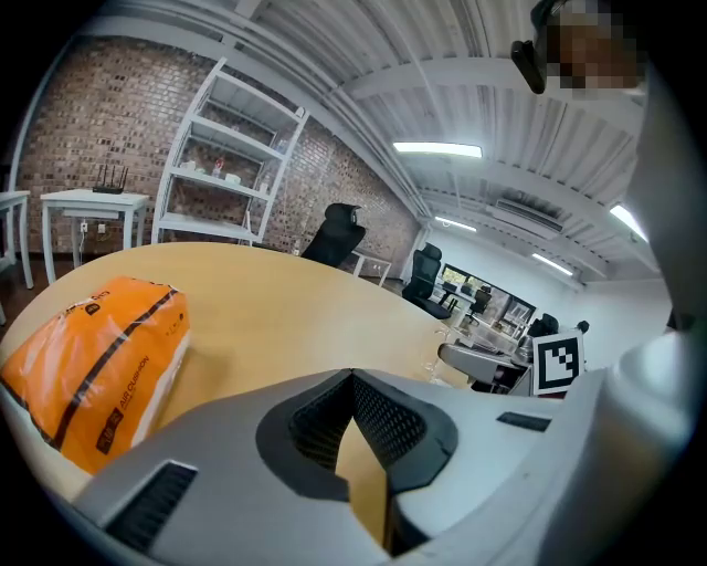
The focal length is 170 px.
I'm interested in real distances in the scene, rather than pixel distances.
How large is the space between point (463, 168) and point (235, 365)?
11.155ft

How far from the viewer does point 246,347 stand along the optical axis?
18.7 cm

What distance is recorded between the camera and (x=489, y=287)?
4307 mm

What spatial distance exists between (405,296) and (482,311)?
4014 mm

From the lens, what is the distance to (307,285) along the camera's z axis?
0.457m

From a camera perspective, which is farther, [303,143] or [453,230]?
[453,230]

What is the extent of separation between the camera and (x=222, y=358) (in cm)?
15.4

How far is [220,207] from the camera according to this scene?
154.0cm

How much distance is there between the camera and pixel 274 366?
179 millimetres

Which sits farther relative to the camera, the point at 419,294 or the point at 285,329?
the point at 419,294

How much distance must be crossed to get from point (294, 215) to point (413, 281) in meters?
1.902

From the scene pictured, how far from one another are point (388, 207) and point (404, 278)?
2.809 m

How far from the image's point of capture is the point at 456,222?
410.0cm

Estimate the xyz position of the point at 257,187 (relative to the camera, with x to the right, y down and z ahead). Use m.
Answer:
(-1.152, -1.161, 1.734)

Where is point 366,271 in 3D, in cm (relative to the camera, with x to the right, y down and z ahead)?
(36.9, -28.5, 440.2)

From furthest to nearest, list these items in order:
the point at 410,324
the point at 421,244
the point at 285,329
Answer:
the point at 421,244 > the point at 410,324 > the point at 285,329

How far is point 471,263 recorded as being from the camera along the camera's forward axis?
451.4cm

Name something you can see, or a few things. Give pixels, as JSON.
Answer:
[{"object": "orange packet", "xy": [99, 364]}]
